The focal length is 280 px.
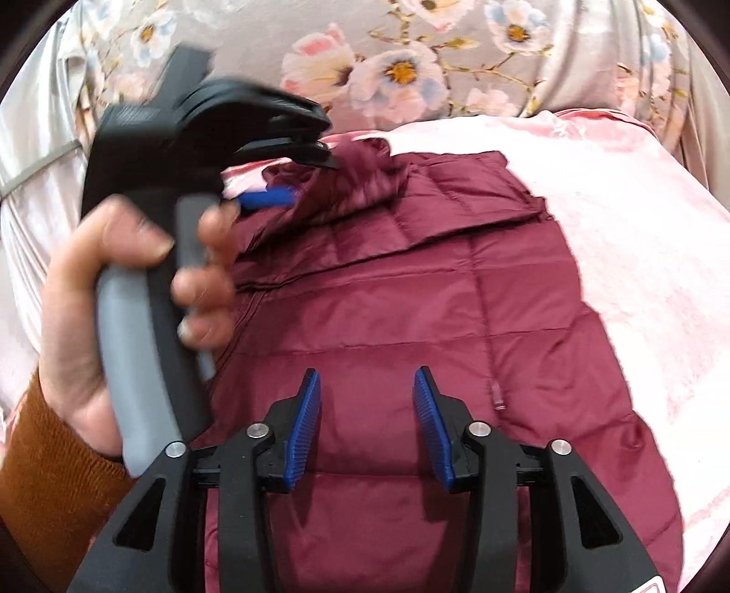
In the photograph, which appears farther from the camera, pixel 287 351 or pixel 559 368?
pixel 287 351

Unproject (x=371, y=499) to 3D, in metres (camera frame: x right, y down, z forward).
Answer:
(0.002, 0.075, 0.091)

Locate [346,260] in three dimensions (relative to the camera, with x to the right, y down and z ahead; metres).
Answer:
(-0.016, -0.037, 0.222)

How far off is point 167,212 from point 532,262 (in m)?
0.211

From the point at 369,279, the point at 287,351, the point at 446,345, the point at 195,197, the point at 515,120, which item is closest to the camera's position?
the point at 195,197

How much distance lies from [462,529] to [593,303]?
0.162 m

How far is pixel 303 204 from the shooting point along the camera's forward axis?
0.774ft

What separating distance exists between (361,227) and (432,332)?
0.136 metres

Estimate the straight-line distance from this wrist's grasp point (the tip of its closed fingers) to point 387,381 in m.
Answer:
0.010

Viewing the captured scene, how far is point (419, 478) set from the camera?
0.095m

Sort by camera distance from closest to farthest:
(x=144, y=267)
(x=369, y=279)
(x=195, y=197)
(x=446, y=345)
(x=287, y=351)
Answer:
(x=144, y=267) < (x=195, y=197) < (x=446, y=345) < (x=287, y=351) < (x=369, y=279)

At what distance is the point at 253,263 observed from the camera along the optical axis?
25.6 centimetres

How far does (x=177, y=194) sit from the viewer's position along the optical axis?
0.318 feet

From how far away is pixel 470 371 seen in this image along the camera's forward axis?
0.127m

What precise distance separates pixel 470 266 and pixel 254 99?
16.3 centimetres

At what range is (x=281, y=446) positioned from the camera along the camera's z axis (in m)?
0.073

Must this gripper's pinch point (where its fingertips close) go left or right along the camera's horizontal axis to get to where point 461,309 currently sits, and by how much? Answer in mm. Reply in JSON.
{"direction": "right", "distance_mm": 53}

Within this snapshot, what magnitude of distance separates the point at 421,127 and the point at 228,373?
23.74 inches

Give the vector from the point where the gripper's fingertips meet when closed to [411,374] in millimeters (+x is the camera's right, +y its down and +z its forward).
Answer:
(21, -4, 4)

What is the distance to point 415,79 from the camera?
458 millimetres

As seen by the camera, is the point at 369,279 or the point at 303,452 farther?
the point at 369,279

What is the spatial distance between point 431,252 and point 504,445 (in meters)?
0.160

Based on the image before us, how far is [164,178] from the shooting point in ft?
0.280

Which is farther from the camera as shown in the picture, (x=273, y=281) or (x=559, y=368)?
(x=273, y=281)

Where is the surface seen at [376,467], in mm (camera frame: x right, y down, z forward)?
(4, 66, 102)

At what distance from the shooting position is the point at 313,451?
11.2 centimetres

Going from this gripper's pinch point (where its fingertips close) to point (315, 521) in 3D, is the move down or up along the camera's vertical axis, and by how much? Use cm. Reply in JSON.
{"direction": "down", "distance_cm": 4.7}
